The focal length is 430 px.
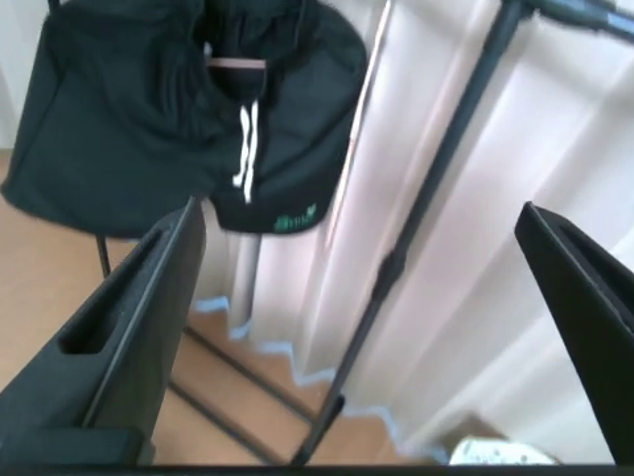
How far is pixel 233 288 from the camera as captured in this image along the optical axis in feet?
4.121

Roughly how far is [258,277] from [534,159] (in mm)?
748

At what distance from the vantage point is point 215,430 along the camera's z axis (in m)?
1.182

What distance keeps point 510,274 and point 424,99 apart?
36.1cm

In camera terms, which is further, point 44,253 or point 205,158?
point 44,253

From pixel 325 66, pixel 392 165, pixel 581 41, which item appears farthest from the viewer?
pixel 392 165

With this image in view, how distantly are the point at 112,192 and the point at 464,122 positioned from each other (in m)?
0.566

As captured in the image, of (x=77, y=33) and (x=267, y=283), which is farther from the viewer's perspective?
(x=267, y=283)

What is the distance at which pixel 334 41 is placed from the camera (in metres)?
0.622

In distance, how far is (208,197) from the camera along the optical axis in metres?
0.776

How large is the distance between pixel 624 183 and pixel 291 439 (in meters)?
1.037

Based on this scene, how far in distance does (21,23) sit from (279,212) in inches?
34.88

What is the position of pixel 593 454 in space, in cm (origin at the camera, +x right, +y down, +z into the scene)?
(58.6, 45.7, 87.1)

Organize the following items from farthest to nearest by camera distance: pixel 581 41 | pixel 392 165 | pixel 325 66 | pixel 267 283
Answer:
pixel 267 283
pixel 392 165
pixel 325 66
pixel 581 41

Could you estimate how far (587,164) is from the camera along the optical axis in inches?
23.91

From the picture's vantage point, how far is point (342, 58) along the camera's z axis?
2.087ft

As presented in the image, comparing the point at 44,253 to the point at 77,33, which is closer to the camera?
the point at 77,33

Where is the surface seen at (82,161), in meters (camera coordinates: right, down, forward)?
(-0.366, -0.119, 0.673)

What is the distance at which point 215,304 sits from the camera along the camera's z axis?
1.437m

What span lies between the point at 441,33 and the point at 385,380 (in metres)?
0.931

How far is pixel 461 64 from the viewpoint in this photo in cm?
61.0

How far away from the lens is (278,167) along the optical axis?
2.394ft

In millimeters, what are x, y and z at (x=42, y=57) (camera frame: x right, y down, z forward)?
(-363, -240, 570)
